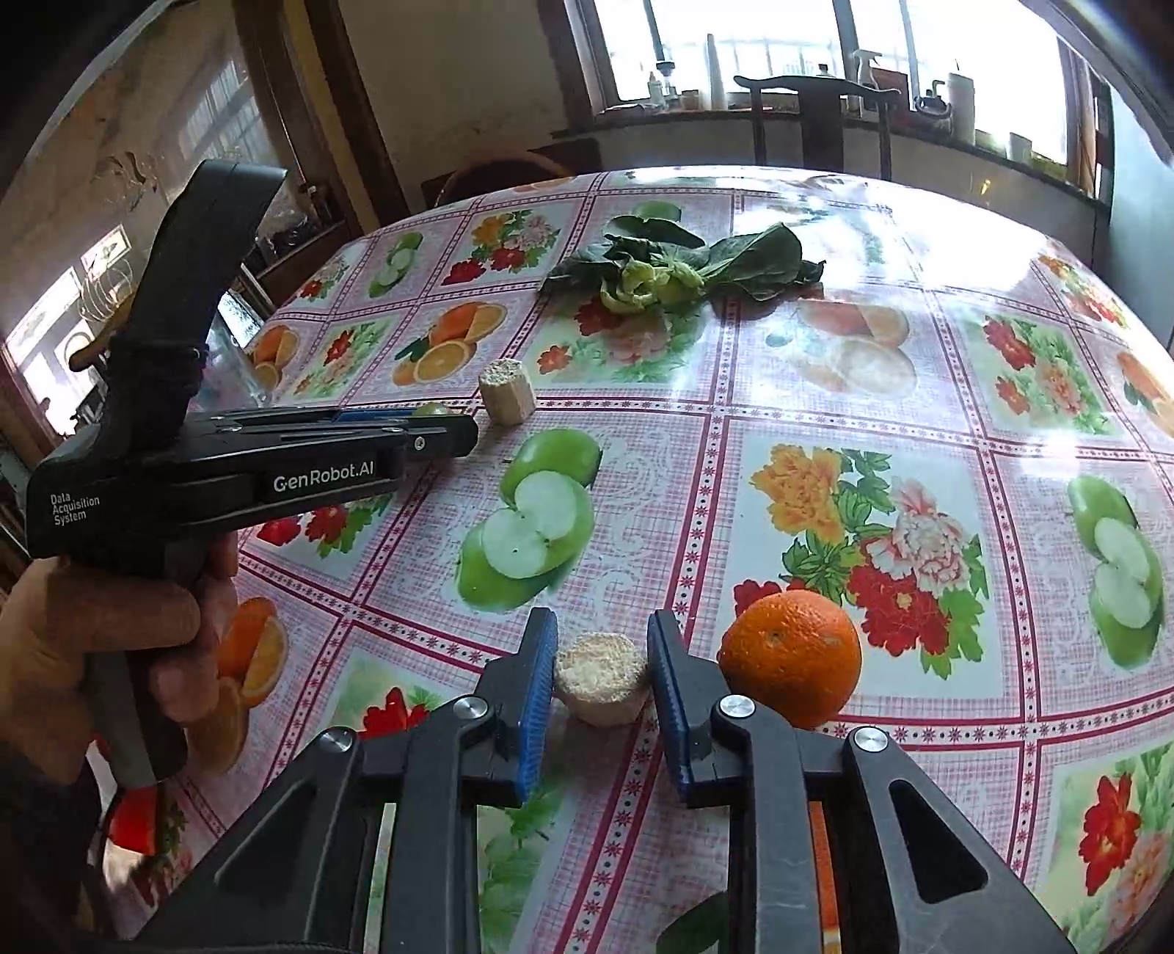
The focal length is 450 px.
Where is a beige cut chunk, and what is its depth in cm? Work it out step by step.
Position in the image: (507, 392)
Opposite edges: (496, 359), (518, 424)
Apparent span = √((518 − 496)² + (424 − 359)²) = 69 px
True span ≈ 3.2 cm
Depth = focal length × true span / apparent span = 450 × 3.2 / 69 = 20.9 cm
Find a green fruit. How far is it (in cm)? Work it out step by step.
Position in the image: (569, 452)
Opposite edges: (505, 472), (601, 450)
Apparent span = √((601 − 505)² + (472 − 450)²) = 98 px
True span ≈ 4.2 cm
Depth = focal length × true span / apparent span = 450 × 4.2 / 98 = 19.3 cm
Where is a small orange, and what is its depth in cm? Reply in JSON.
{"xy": [234, 654], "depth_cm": 15.6}
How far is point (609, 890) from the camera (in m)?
0.085
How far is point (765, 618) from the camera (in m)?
0.099
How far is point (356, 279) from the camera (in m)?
0.374
